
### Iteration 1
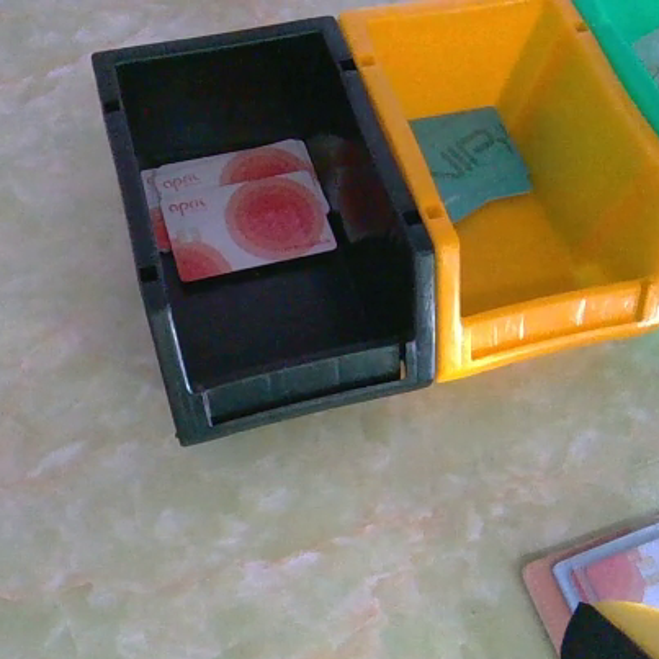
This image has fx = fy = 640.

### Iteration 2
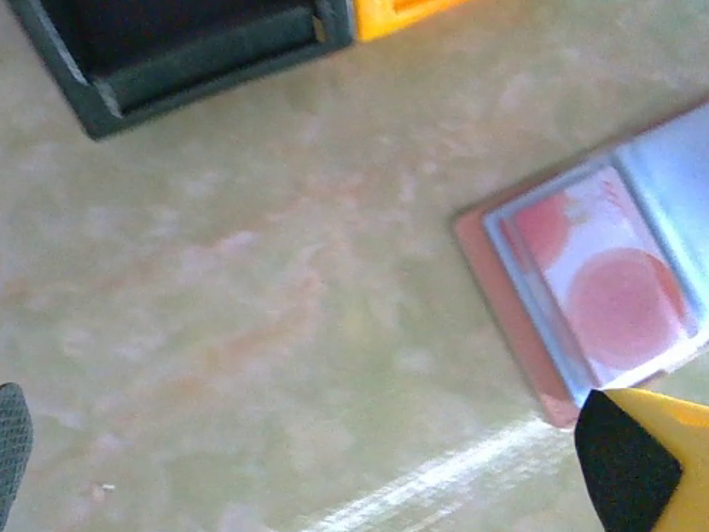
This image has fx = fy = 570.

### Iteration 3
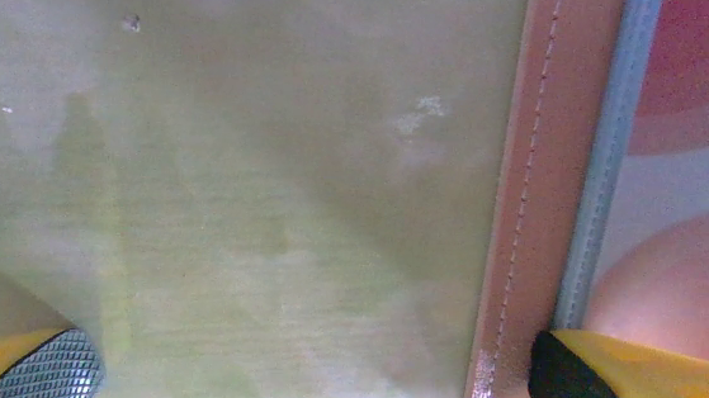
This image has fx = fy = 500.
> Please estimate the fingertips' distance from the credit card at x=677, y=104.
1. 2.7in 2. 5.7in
1
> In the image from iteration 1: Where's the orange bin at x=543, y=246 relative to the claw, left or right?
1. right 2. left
1
